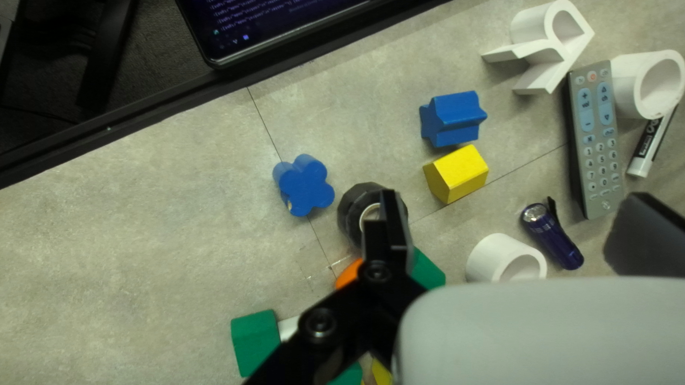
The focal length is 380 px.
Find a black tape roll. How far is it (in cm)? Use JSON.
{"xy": [362, 195], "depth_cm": 30.9}
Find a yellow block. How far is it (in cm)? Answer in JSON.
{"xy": [457, 173], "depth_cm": 32.2}
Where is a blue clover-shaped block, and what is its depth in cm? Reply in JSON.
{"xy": [308, 193], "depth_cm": 28.2}
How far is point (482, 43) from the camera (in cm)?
34.1
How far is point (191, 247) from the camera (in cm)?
30.7
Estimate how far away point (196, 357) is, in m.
0.330
